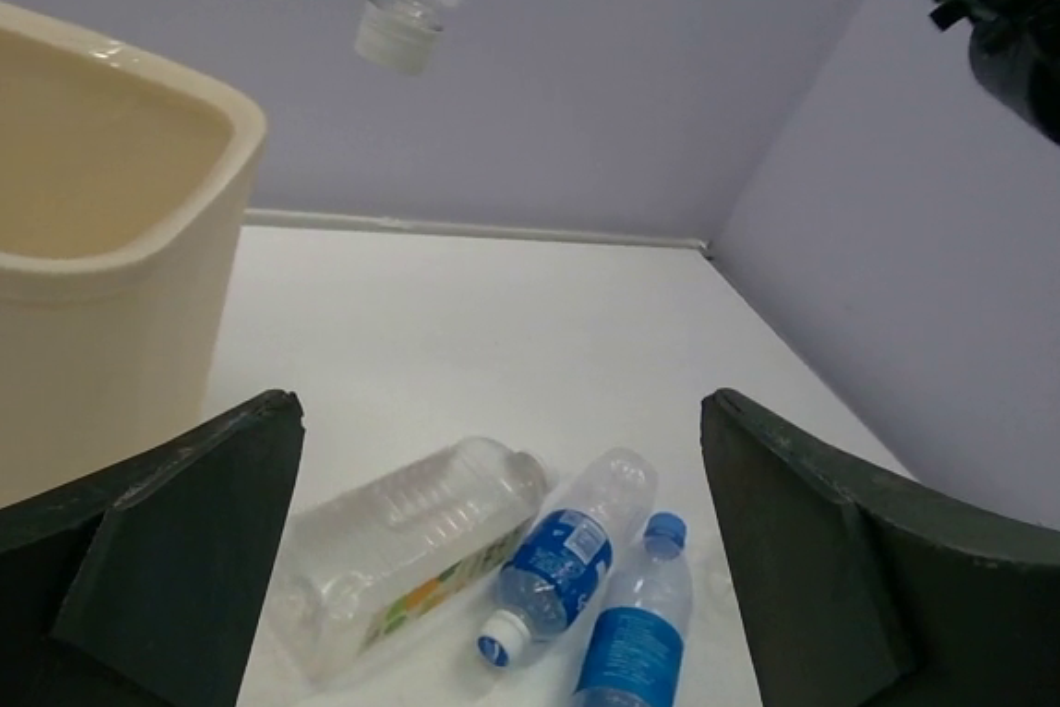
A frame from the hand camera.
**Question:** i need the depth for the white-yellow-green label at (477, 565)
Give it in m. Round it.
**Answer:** 0.48 m.

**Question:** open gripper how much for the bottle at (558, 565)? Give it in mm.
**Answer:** 58 mm.

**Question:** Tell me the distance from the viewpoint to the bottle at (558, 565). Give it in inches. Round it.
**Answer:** 19 in.

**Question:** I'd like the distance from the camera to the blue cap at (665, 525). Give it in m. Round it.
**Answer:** 0.58 m.

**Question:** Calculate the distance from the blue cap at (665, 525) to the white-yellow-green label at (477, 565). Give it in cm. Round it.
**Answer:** 17 cm.

